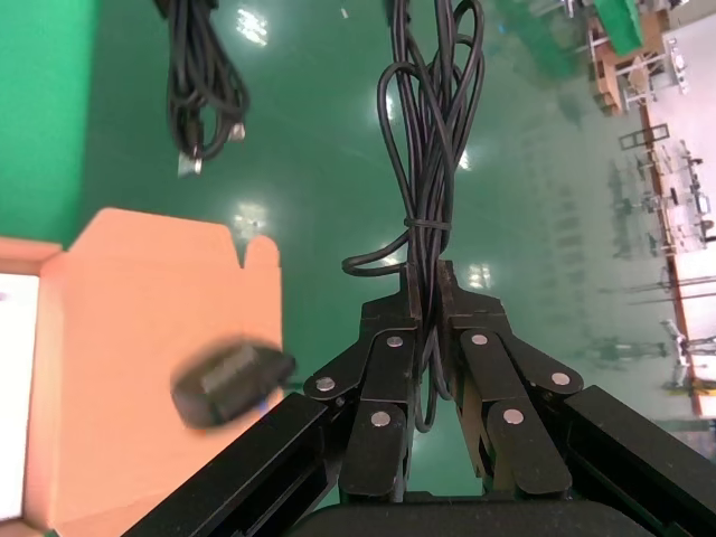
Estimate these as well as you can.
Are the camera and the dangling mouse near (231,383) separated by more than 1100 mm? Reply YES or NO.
NO
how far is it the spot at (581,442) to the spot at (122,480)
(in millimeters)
492 mm
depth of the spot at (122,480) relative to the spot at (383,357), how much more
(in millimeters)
361 mm
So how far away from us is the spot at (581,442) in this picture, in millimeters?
89 mm
